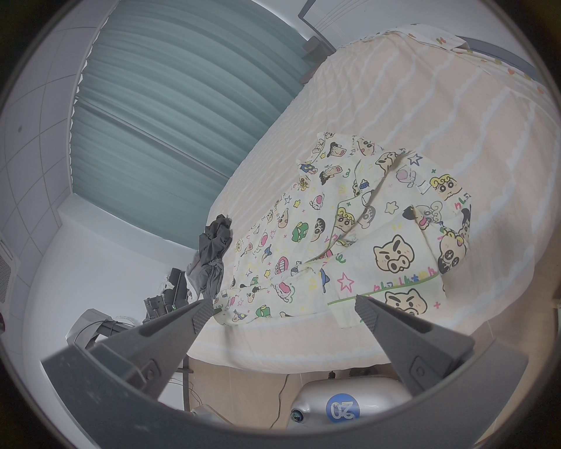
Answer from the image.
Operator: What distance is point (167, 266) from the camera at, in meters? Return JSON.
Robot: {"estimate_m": 2.112}
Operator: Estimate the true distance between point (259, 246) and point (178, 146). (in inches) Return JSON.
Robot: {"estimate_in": 66.8}
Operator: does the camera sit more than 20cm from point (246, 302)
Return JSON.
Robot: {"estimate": true}
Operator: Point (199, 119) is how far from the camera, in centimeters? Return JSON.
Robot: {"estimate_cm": 124.6}
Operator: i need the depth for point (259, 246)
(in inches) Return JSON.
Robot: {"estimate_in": 18.0}
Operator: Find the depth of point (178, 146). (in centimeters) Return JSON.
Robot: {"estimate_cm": 138.2}
